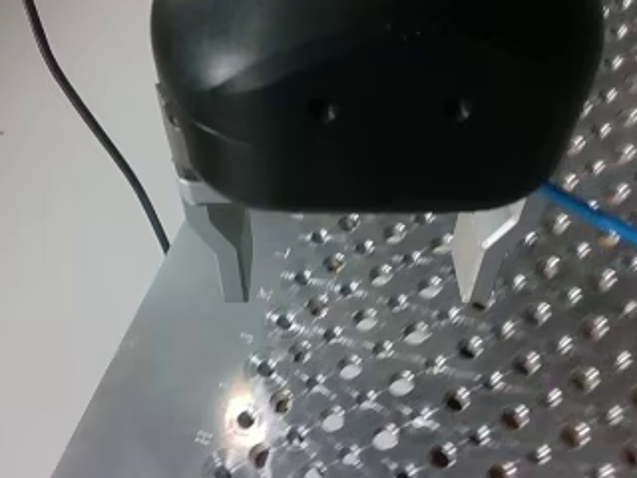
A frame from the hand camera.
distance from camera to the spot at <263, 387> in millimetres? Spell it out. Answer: Two hundred twenty-eight millimetres
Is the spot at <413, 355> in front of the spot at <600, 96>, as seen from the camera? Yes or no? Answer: Yes
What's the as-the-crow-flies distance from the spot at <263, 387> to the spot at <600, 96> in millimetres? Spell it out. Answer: One hundred ninety-three millimetres
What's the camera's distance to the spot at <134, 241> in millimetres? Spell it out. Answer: One thousand one hundred two millimetres
